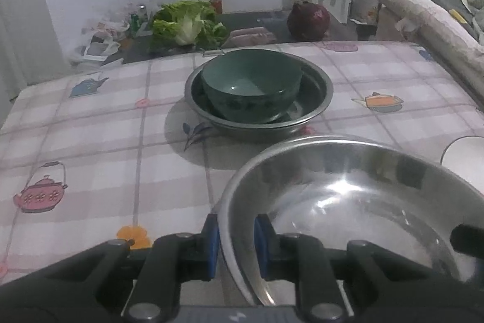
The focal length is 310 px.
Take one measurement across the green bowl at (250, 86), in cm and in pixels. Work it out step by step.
True size ≈ 10.4 cm
Edges: (203, 86), (299, 86)
Size in the image = 299 - 203 = 96 px
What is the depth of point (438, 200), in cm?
18.6
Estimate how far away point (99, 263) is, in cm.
7.9
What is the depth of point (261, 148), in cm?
33.9
